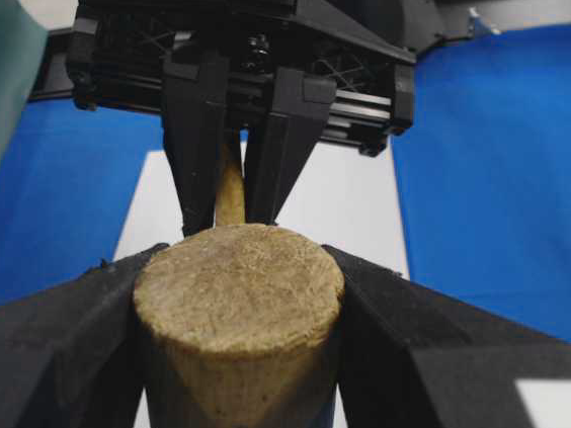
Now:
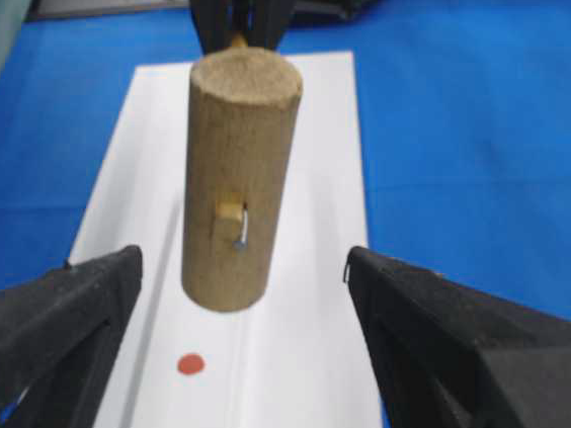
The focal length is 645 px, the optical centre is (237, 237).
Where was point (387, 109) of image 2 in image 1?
[436, 196]
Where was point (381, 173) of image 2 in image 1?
[436, 278]
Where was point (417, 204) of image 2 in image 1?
hidden
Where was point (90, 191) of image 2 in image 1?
hidden
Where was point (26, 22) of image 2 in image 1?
[30, 102]
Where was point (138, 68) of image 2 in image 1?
[149, 153]
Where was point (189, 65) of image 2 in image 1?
hidden
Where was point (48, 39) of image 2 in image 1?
[54, 121]
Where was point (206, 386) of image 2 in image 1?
out of view
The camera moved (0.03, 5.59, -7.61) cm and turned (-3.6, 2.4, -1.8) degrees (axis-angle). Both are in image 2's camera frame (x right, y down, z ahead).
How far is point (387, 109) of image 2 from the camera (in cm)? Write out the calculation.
Same point in image 1: (436, 196)
Lens distortion: small
With the camera's turn undone = (436, 196) rotated by (3.6, -2.4, 1.8) degrees = (410, 162)
Disparity in y = 162 - 109 = 53 px
Pixels from centre = 162 - 237 = -75 px
Depth = (focal length * move down - pixels from centre * move ahead) / disparity = (645 * 5.59 - (-75) * (-7.61)) / 53 = (3605.55 - 570.75) / 53 = 3034.8 / 53 = 57.3 cm
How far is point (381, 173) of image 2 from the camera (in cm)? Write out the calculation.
Same point in image 1: (436, 278)
Lens distortion: small
With the camera's turn undone = (436, 278) rotated by (3.6, -2.4, 1.8) degrees = (406, 243)
Disparity in y = 243 - 173 = 70 px
Pixels from centre = 243 - 237 = 6 px
Depth = (focal length * move down - pixels from centre * move ahead) / disparity = (645 * 5.59 - 6 * (-7.61)) / 70 = (3605.55 - (-45.66)) / 70 = 3651.21 / 70 = 52.2 cm
